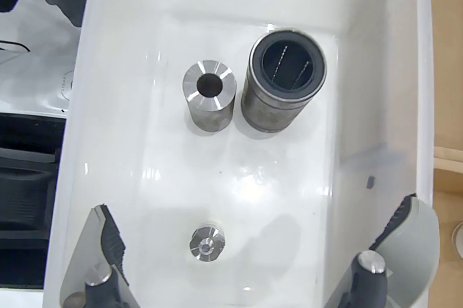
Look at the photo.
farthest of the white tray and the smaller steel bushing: The smaller steel bushing.
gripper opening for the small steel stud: 2 cm.
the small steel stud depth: 17 cm.
